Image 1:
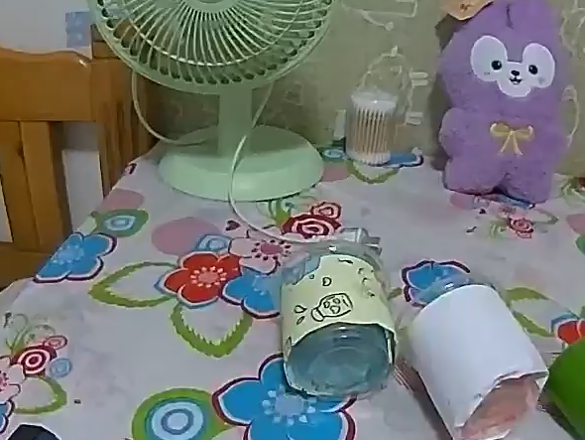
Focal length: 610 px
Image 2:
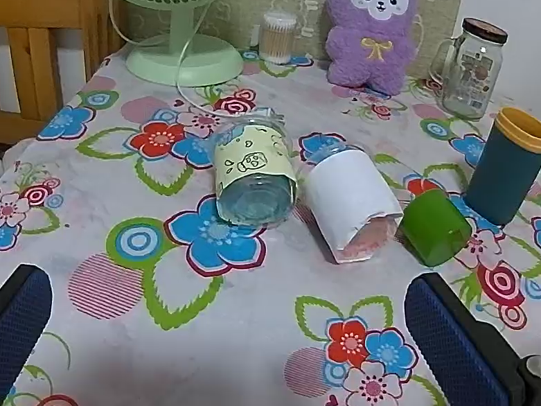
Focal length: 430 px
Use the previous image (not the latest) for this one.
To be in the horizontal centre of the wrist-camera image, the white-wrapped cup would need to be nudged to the left.
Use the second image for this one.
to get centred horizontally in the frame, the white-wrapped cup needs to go left.
